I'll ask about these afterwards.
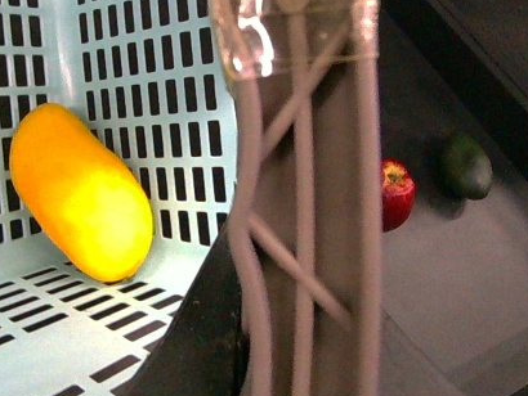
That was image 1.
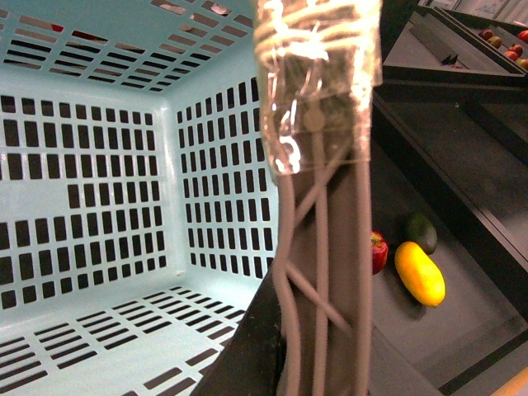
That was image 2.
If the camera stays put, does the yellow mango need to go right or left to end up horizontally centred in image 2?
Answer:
left
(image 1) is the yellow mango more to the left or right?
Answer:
left
